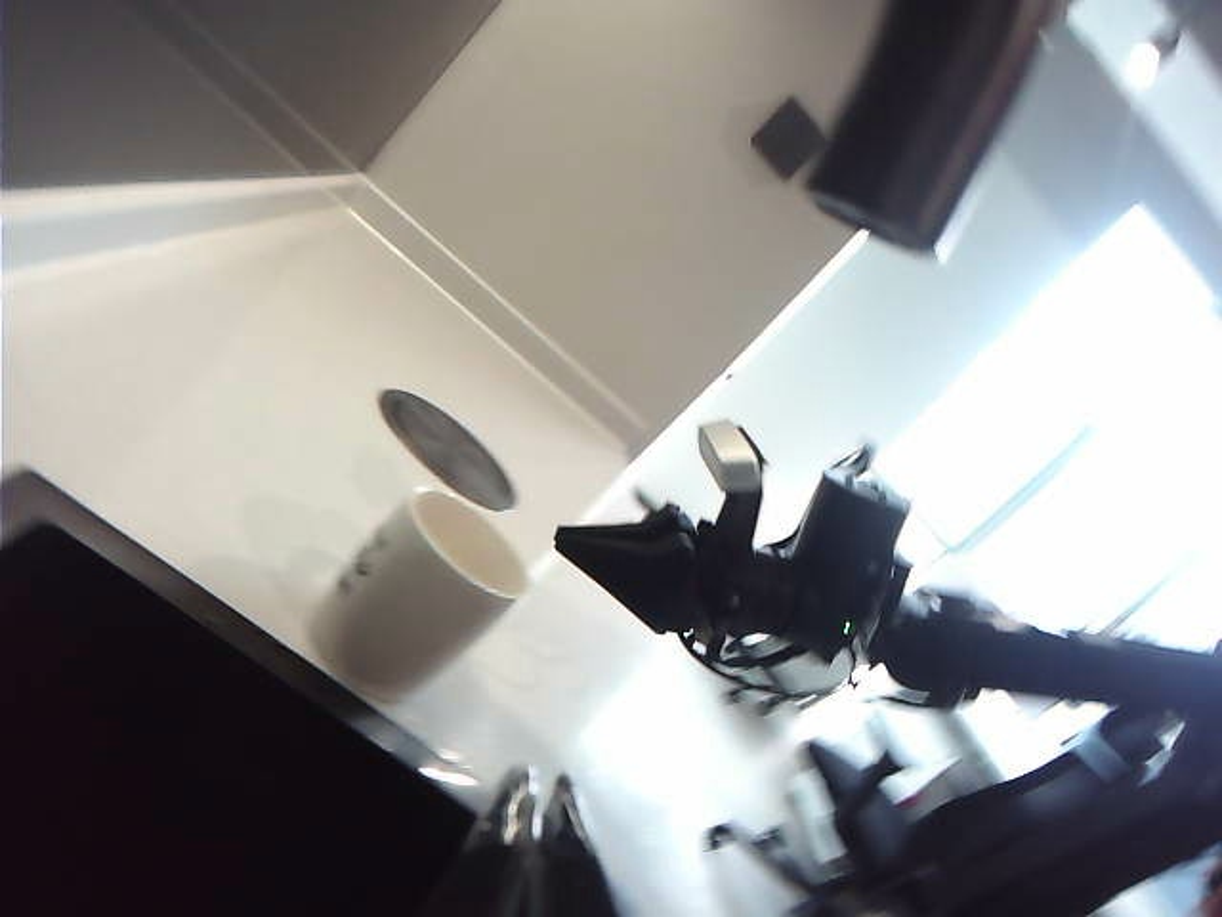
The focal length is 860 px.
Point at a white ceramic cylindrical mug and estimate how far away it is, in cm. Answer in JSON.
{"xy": [434, 574], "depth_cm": 44.4}
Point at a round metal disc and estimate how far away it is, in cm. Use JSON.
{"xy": [434, 438], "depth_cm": 84.5}
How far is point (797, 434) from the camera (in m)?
3.84
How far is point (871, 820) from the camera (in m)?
2.18
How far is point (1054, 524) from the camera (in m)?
4.05
